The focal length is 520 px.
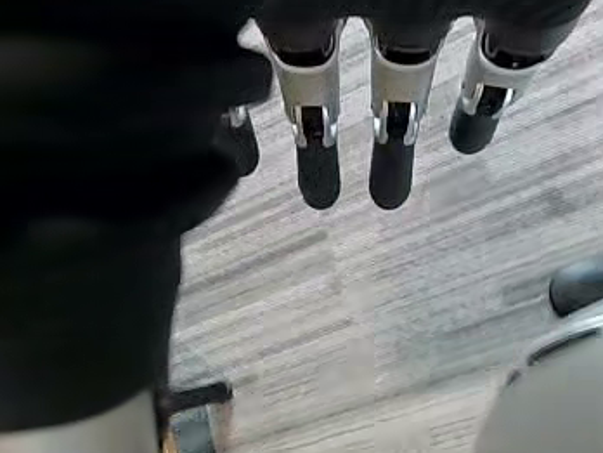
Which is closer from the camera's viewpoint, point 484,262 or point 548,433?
point 548,433

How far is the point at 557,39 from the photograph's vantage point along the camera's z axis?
8.6 cm

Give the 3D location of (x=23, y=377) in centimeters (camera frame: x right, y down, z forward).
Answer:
(-2.7, 1.5, 5.4)

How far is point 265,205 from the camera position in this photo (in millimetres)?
658

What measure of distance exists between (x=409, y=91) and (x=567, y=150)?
464 millimetres

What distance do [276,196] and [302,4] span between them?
587mm

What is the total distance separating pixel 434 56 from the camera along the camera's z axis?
106mm

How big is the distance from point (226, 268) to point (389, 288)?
21.5 cm

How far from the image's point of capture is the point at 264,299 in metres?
0.65

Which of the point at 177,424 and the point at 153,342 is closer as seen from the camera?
the point at 153,342

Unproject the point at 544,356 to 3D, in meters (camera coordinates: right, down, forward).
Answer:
(0.068, 0.037, 0.141)

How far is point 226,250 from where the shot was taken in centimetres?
67.7

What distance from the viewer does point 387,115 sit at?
13.1 cm

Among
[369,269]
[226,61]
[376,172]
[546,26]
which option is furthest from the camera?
[369,269]

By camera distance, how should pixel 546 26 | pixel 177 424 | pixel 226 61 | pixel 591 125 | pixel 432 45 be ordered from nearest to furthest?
pixel 226 61, pixel 546 26, pixel 432 45, pixel 591 125, pixel 177 424

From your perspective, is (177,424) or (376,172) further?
(177,424)

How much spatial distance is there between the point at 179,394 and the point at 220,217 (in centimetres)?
21.8

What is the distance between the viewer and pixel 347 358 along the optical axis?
591 millimetres

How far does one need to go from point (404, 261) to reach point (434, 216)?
0.196 ft

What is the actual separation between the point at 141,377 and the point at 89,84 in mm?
33

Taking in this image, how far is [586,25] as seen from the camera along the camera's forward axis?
51.0 centimetres

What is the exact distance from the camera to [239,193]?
0.68 metres

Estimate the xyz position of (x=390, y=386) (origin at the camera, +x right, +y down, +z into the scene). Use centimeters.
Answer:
(9.8, 17.4, 56.6)
